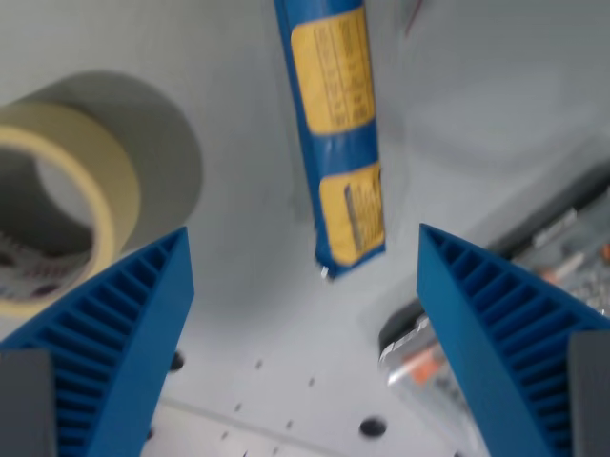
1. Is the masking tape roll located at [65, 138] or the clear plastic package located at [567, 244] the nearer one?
The masking tape roll
